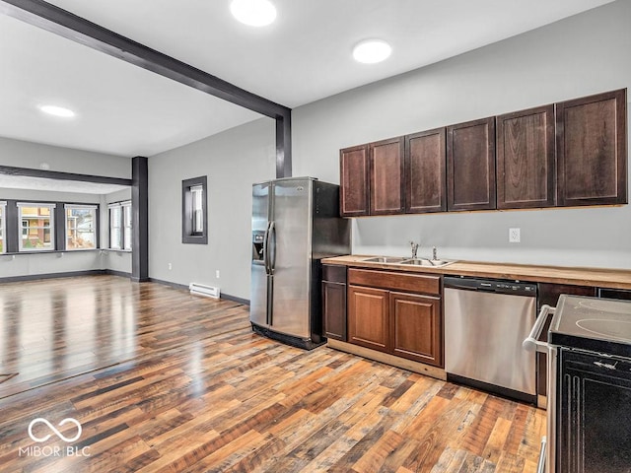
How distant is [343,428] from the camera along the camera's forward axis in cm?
200

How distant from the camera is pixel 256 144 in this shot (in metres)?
4.96

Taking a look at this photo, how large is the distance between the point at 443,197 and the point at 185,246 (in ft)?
16.6

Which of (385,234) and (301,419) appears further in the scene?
(385,234)

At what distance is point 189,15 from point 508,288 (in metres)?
3.02

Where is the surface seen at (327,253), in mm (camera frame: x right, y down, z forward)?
(129, 181, 3508)

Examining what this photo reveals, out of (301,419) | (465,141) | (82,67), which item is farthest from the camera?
(82,67)

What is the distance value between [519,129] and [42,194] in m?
10.1

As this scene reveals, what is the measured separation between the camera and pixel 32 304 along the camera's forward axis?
5.28 metres

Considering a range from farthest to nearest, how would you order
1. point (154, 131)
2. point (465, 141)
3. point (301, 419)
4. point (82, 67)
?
point (154, 131) > point (82, 67) > point (465, 141) > point (301, 419)

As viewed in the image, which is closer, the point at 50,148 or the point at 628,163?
the point at 628,163

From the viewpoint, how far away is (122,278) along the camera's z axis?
825 centimetres

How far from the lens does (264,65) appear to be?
326 centimetres

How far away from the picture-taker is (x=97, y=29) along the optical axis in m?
2.60

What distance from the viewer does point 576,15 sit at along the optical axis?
2490mm

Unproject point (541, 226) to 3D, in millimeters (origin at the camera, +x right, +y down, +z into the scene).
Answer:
(1776, -81, 2629)

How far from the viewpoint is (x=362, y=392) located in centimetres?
244

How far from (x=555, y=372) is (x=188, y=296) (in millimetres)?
5675

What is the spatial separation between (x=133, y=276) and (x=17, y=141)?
3.24m

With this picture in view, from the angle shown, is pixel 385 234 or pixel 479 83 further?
pixel 385 234

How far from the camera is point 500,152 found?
255 cm

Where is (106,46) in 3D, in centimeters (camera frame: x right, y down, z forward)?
(-167, -152, 269)

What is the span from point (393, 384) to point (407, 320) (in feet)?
1.67
